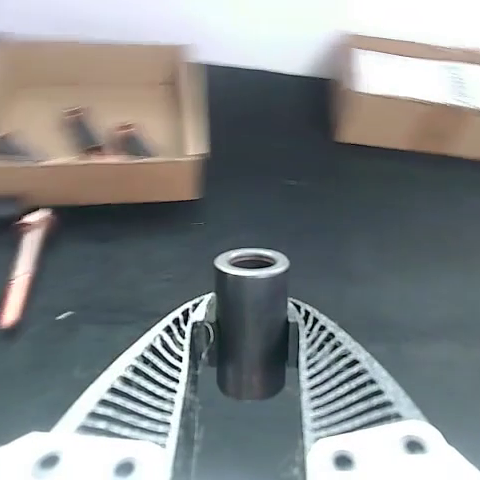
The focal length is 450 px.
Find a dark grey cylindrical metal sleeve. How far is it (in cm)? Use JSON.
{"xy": [252, 275], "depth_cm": 11.7}
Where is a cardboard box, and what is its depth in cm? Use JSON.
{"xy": [21, 85], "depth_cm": 39.4}
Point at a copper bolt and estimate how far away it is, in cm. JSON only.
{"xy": [34, 225], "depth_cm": 30.7}
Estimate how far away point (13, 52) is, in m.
0.377
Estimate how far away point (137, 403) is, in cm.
8.9
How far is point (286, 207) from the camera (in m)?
0.352
